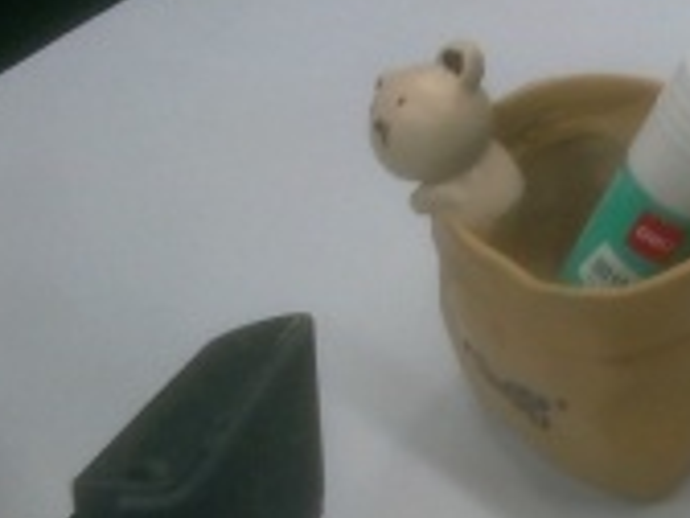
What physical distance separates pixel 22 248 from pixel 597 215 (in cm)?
25.8

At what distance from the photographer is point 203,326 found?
310 mm

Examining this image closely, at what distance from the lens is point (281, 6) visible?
1.531 feet

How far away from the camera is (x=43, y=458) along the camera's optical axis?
289 mm

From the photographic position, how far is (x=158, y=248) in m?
0.349

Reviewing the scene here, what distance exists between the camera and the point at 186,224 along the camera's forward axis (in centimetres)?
35.5

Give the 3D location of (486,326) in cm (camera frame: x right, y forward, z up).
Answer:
(3.2, 19.7, -1.5)

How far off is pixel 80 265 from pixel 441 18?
18.8cm

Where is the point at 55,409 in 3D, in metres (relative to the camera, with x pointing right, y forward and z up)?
(-0.090, 0.304, -0.048)

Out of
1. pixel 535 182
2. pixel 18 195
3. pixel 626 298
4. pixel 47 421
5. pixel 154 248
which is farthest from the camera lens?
pixel 18 195

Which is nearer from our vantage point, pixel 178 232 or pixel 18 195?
pixel 178 232

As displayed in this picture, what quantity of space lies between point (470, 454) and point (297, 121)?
0.191 metres

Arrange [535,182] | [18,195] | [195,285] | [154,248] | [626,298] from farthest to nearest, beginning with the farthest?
[18,195] → [154,248] → [195,285] → [535,182] → [626,298]

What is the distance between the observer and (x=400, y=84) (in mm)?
185

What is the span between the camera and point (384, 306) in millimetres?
289

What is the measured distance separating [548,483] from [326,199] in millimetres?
153

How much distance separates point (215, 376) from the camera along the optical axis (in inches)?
3.47

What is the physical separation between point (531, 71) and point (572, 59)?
0.057ft

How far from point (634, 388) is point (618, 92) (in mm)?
73

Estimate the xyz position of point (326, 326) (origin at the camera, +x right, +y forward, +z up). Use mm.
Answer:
(-5, 291, -22)

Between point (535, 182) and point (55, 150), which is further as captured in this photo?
point (55, 150)

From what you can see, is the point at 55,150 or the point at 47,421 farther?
the point at 55,150

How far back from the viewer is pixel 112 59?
476mm
